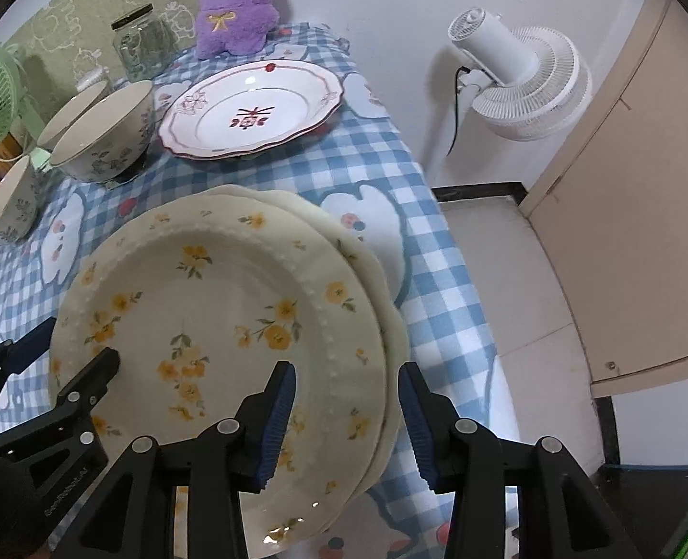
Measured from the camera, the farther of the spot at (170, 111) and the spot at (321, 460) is the spot at (170, 111).
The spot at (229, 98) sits 10.5 in from the camera.
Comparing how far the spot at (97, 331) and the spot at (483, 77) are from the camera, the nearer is the spot at (97, 331).
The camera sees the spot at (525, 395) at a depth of 32.4 in.
